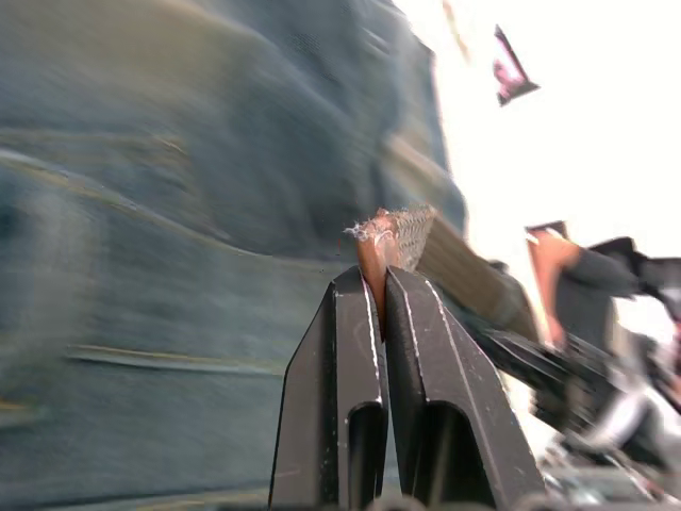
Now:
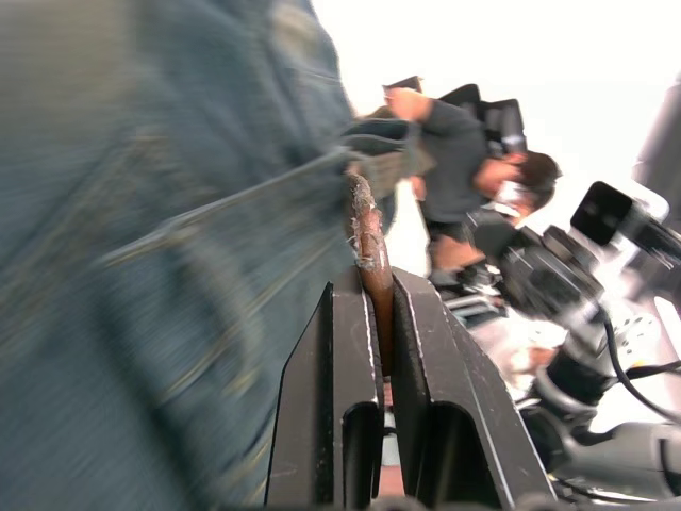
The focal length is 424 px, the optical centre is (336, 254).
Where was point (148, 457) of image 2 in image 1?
out of view
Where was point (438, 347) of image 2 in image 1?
on the gripper
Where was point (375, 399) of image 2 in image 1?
on the gripper
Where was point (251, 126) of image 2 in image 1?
hidden
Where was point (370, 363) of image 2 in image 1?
on the gripper
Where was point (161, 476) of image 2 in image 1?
out of view
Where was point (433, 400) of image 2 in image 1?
on the gripper
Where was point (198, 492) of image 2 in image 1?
out of view
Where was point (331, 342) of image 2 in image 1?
on the gripper
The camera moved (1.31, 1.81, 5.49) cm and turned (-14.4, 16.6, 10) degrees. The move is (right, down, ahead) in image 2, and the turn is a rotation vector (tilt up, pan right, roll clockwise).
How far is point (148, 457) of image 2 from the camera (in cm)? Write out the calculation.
In image 1: out of view, so can't triangulate
Estimated depth ≈ 11.6 cm
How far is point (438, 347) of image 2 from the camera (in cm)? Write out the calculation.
In image 1: it moves with the camera, so can't triangulate
Estimated depth ≈ 6.9 cm
